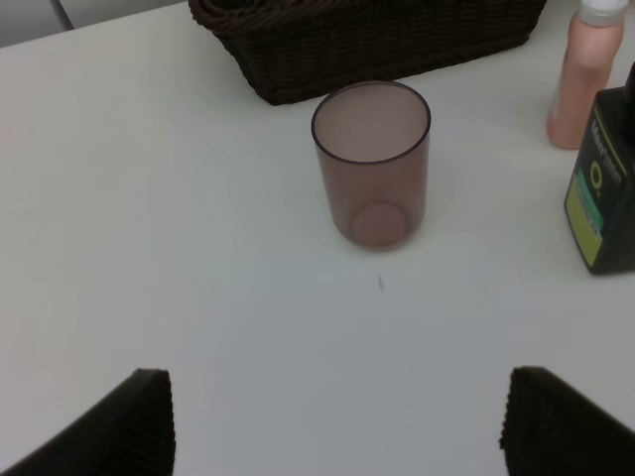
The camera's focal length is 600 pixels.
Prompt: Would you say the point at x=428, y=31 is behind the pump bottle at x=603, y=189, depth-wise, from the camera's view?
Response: yep

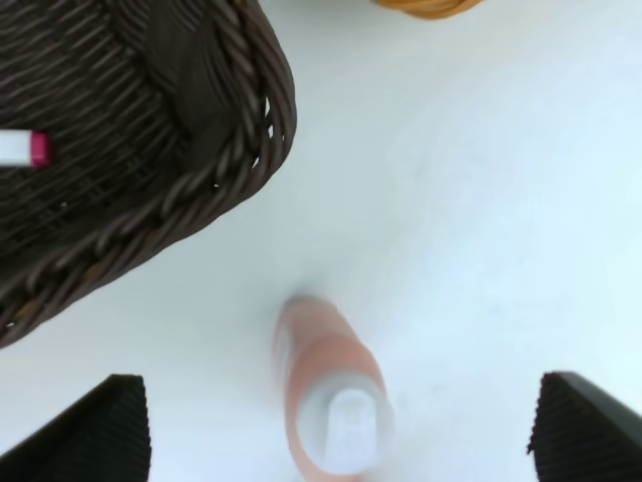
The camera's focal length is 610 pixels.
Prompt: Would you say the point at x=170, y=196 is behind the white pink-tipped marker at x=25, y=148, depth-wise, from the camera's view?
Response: nope

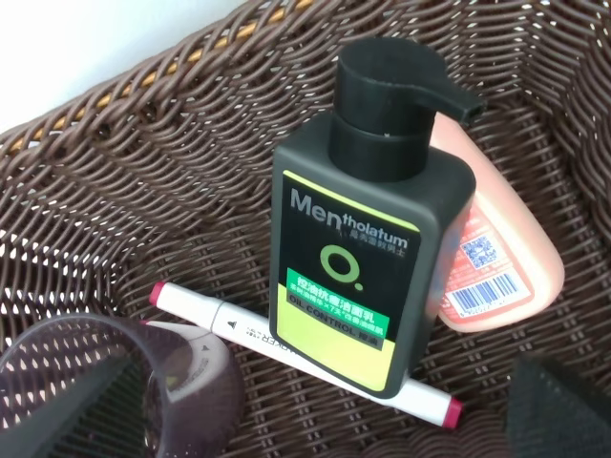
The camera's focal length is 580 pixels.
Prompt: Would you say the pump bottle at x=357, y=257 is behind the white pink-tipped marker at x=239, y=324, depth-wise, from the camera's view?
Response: nope

